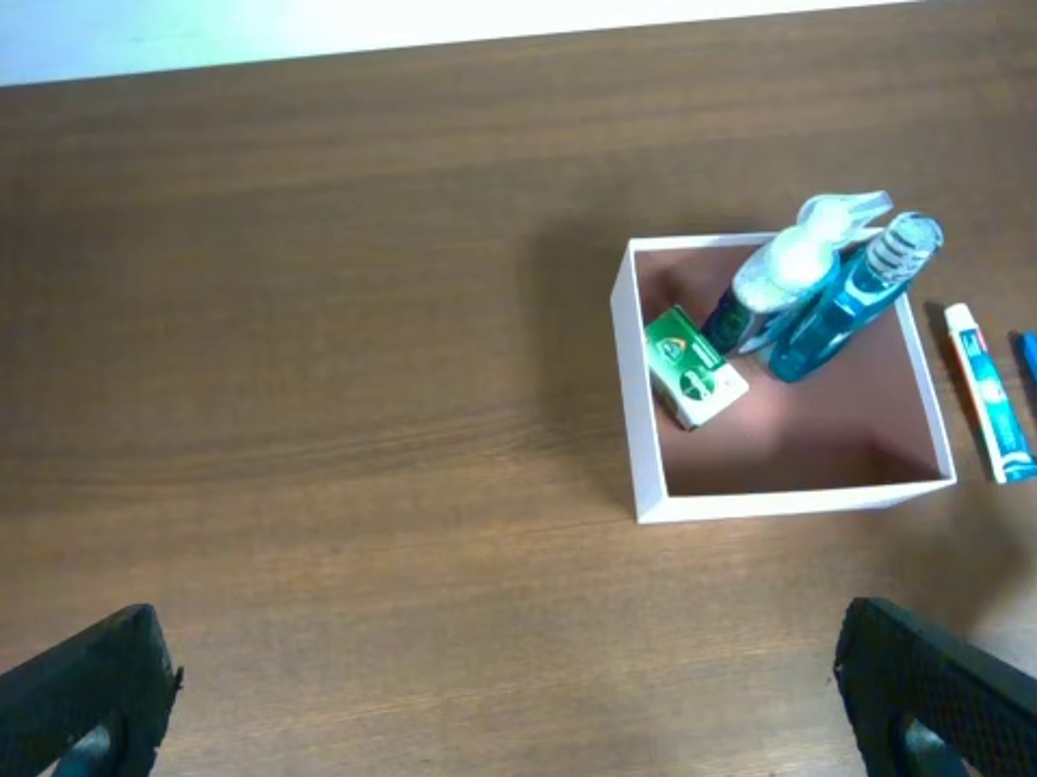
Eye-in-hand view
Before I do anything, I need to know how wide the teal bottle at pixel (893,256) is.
roughly 3.4 cm
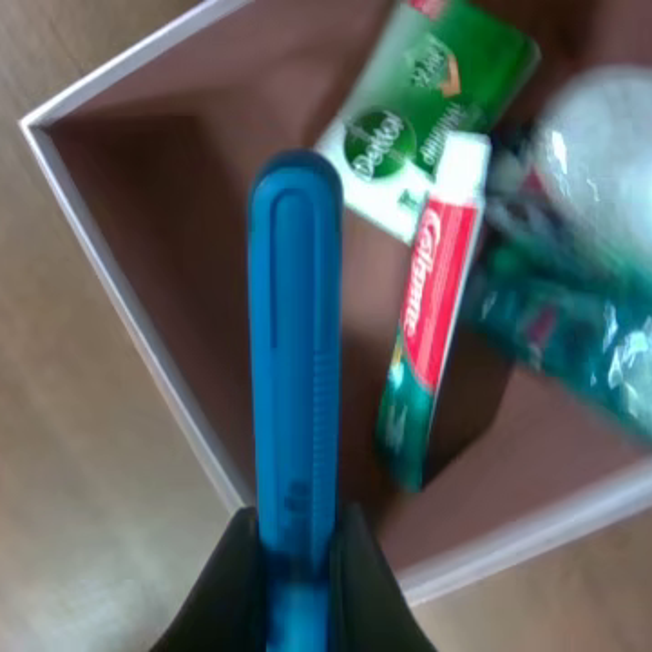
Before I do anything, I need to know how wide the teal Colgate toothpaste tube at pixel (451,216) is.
roughly 2.0 cm
